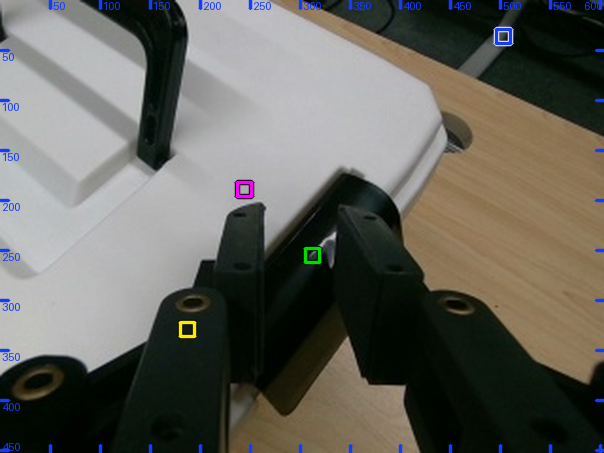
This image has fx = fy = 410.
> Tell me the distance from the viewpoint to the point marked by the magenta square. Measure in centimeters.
12.5 centimeters
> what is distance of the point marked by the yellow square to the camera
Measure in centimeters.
6.2 centimeters
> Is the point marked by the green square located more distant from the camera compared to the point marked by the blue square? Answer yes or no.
no
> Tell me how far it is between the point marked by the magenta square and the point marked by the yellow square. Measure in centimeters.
6.8 centimeters
